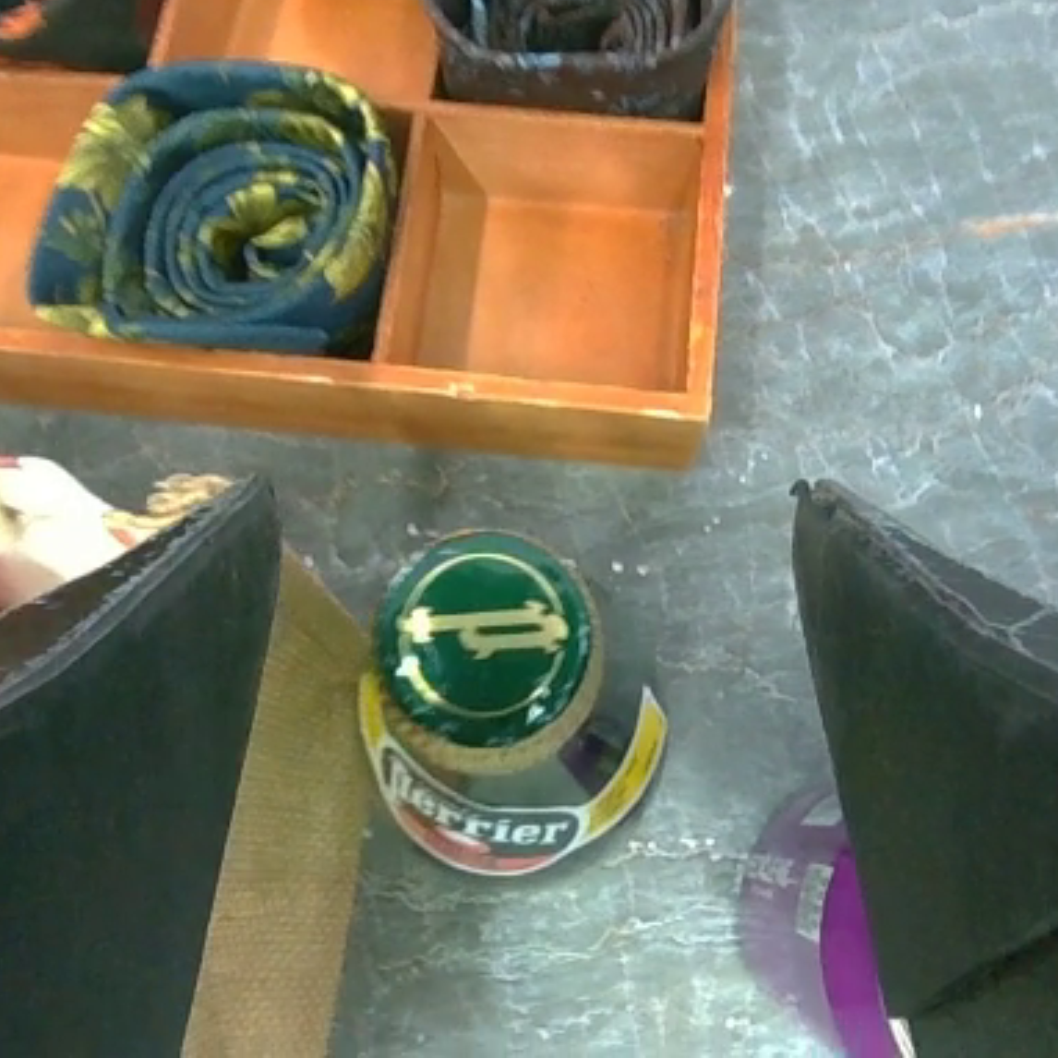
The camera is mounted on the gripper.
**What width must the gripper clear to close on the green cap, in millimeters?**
26

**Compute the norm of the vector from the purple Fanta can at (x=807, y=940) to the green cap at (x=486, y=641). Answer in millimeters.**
120

